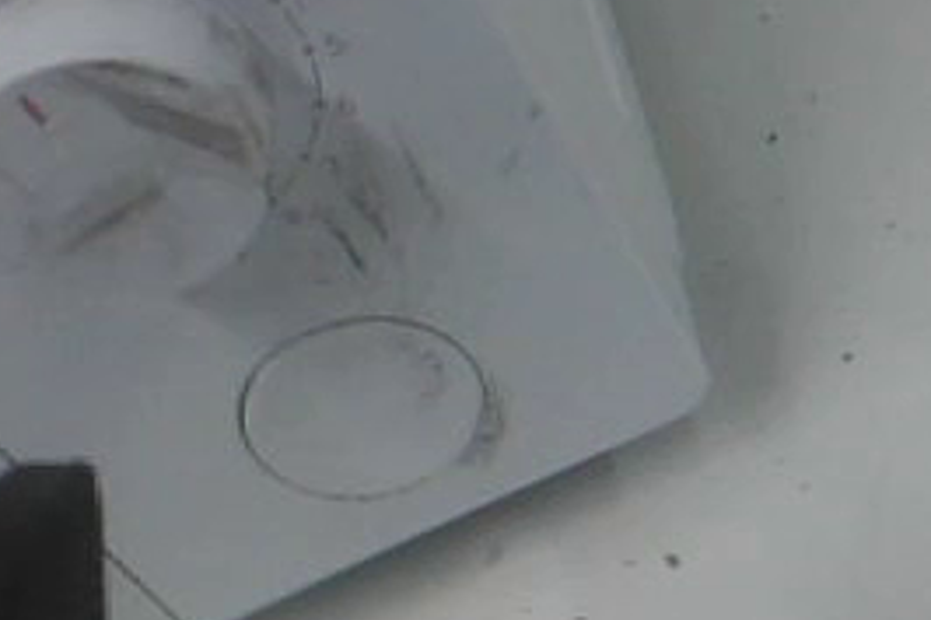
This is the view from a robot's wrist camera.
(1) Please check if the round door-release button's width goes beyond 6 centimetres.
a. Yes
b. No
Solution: b.
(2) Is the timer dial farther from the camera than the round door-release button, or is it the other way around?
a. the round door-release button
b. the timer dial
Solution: a.
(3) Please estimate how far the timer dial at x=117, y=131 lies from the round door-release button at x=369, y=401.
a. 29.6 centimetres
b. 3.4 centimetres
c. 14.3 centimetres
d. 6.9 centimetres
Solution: d.
